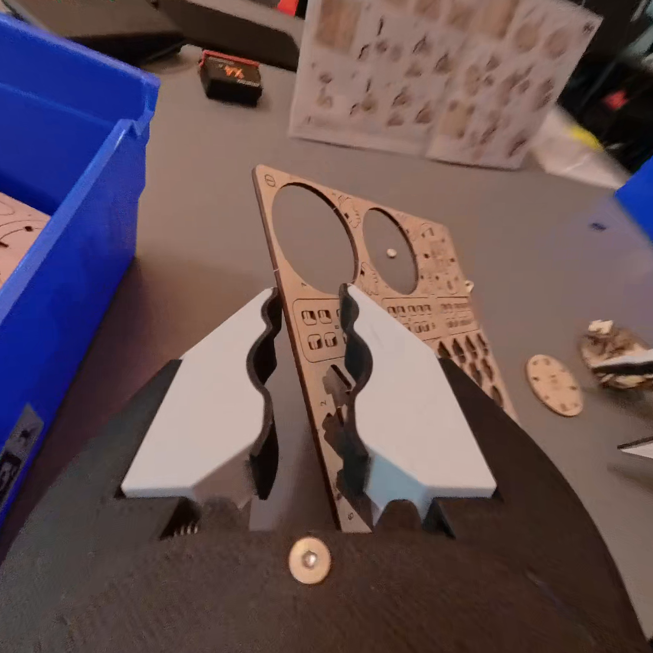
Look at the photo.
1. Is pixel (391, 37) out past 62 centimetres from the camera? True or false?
false
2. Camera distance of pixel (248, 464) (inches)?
2.7 inches
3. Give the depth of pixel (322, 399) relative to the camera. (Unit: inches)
5.1 inches
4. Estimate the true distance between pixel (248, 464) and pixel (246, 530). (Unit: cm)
1.3 centimetres
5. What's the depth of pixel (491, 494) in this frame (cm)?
6.4 centimetres
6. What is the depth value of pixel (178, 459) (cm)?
6.8 centimetres
